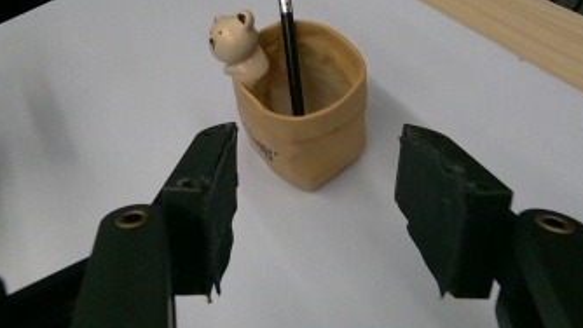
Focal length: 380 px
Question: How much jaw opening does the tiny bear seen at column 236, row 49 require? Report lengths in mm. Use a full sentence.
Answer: The width across the tiny bear seen at column 236, row 49 works out to 24 mm.

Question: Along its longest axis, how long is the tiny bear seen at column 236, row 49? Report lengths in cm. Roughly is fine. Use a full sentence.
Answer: The longest side of the tiny bear seen at column 236, row 49 is approximately 4 cm.

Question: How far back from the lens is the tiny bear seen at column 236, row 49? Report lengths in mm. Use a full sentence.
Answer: The range from the camera to the tiny bear seen at column 236, row 49 is 195 mm.

